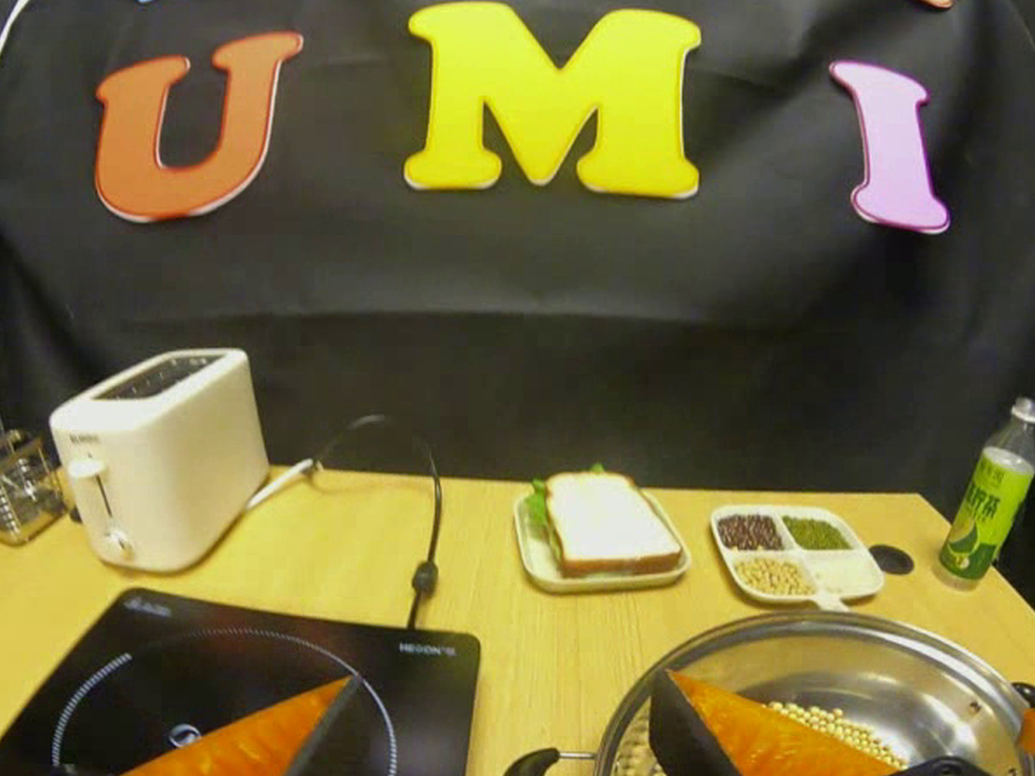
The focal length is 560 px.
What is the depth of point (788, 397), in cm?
68.4
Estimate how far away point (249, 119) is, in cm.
53.4
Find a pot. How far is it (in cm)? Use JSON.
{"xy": [851, 663], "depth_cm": 29.5}
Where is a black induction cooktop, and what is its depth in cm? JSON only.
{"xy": [180, 663], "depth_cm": 27.6}
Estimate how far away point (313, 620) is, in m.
0.34
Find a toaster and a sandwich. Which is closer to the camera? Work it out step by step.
Toaster: at (155, 437), depth: about 38.4 cm
Sandwich: at (613, 536), depth: about 46.8 cm
Depths: 38.4 < 46.8
Closer: toaster
